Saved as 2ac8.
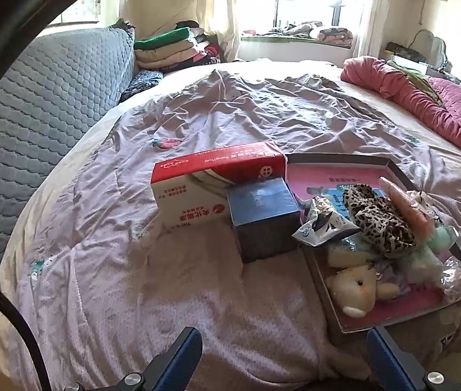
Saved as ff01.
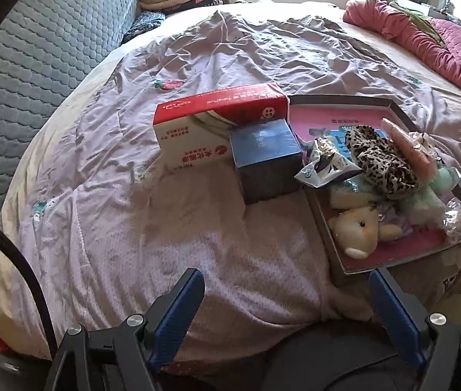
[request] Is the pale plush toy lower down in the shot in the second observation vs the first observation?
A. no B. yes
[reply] A
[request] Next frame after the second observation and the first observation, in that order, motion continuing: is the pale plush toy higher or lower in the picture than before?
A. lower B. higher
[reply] A
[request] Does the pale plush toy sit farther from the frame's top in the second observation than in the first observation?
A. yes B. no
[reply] B
